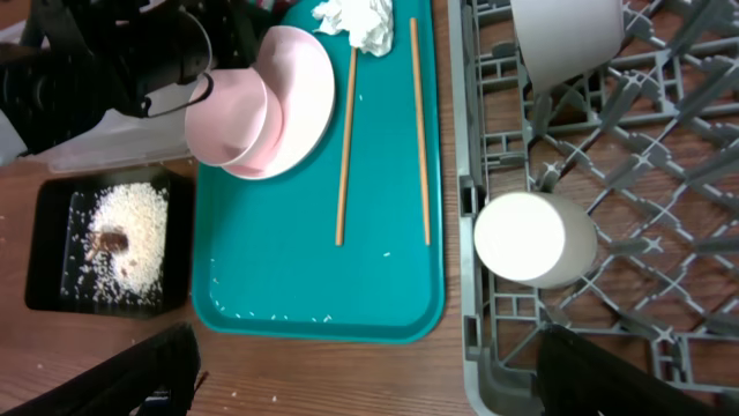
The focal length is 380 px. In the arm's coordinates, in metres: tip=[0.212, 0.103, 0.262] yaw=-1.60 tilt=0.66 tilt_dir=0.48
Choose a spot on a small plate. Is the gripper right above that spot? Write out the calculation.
Small plate: at (293, 62)
Going straight down, the gripper lands at: (470, 282)
Gap right in the picture ~ -0.191 m
Gap up in the picture ~ 0.247 m
Picture right, in the arm's axes = (cos(yaw), sin(yaw)) = (cos(-1.60), sin(-1.60)) = (-0.029, -1.000)
Picture up, in the arm's axes = (-sin(yaw), cos(yaw)) = (1.000, -0.029)
Move = gap right * picture right + gap up * picture up = -0.191 * (-0.029, -1.000) + 0.247 * (1.000, -0.029) = (0.253, 0.184) m
Goal = tip + move = (0.212, 0.103) + (0.253, 0.184) = (0.465, 0.287) m
Distance to move = sqrt(0.253**2 + 0.184**2) = 0.313 m
Lined up (within 0.02 m)? 0.313 >= 0.02, so no
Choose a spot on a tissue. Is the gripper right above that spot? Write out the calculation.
Tissue: at (373, 30)
Going straight down, the gripper lands at: (470, 282)
Gap right in the picture ~ -0.084 m
Gap up in the picture ~ 0.251 m
Picture right, in the arm's axes = (cos(yaw), sin(yaw)) = (cos(-1.60), sin(-1.60)) = (-0.029, -1.000)
Picture up, in the arm's axes = (-sin(yaw), cos(yaw)) = (1.000, -0.029)
Move = gap right * picture right + gap up * picture up = -0.084 * (-0.029, -1.000) + 0.251 * (1.000, -0.029) = (0.253, 0.077) m
Goal = tip + move = (0.212, 0.103) + (0.253, 0.077) = (0.465, 0.180) m
Distance to move = sqrt(0.253**2 + 0.077**2) = 0.264 m
Lined up (within 0.02 m)? 0.264 >= 0.02, so no
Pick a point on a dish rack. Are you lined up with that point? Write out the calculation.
Dish rack: at (621, 142)
Going straight down, the gripper lands at: (470, 282)
Gap right in the picture ~ 0.127 m
Gap up in the picture ~ 0.118 m
Picture right, in the arm's axes = (cos(yaw), sin(yaw)) = (cos(-1.60), sin(-1.60)) = (-0.029, -1.000)
Picture up, in the arm's axes = (-sin(yaw), cos(yaw)) = (1.000, -0.029)
Move = gap right * picture right + gap up * picture up = 0.127 * (-0.029, -1.000) + 0.118 * (1.000, -0.029) = (0.114, -0.130) m
Goal = tip + move = (0.212, 0.103) + (0.114, -0.130) = (0.326, -0.027) m
Distance to move = sqrt(0.114**2 + (-0.130)**2) = 0.173 m
Lined up (within 0.02 m)? 0.173 >= 0.02, so no
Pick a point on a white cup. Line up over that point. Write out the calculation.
White cup: at (568, 29)
Going straight down, the gripper lands at: (470, 282)
Gap right in the picture ~ 0.070 m
Gap up in the picture ~ 0.141 m
Picture right, in the arm's axes = (cos(yaw), sin(yaw)) = (cos(-1.60), sin(-1.60)) = (-0.029, -1.000)
Picture up, in the arm's axes = (-sin(yaw), cos(yaw)) = (1.000, -0.029)
Move = gap right * picture right + gap up * picture up = 0.070 * (-0.029, -1.000) + 0.141 * (1.000, -0.029) = (0.139, -0.074) m
Goal = tip + move = (0.212, 0.103) + (0.139, -0.074) = (0.351, 0.029) m
Distance to move = sqrt(0.139**2 + (-0.074)**2) = 0.157 m
Already lined up (within 0.02 m)? 0.157 >= 0.02, so no
